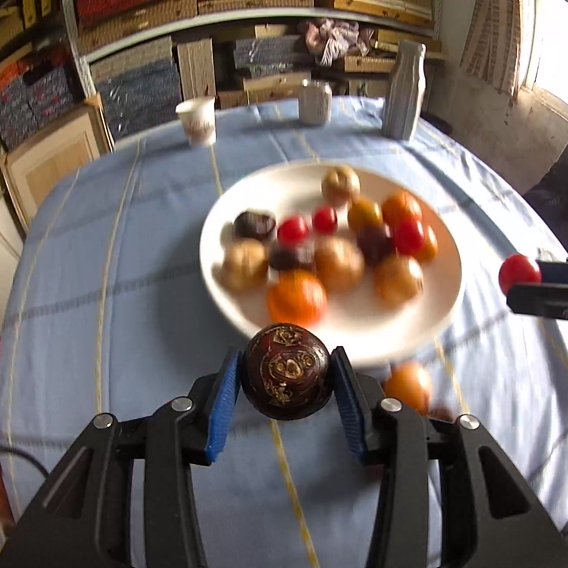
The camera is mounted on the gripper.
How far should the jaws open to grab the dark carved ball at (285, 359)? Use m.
0.035 meters.
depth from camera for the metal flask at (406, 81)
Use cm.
34.1 centimeters.
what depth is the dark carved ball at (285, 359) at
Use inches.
4.1 inches.
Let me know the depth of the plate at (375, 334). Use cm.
21.0 centimeters.
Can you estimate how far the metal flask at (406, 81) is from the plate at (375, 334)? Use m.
0.455 meters.
